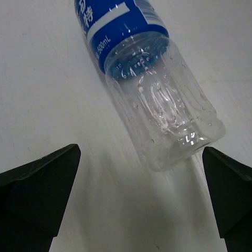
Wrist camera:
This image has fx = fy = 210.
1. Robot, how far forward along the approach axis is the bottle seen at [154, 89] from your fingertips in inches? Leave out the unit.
3.0
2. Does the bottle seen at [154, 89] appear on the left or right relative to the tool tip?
right
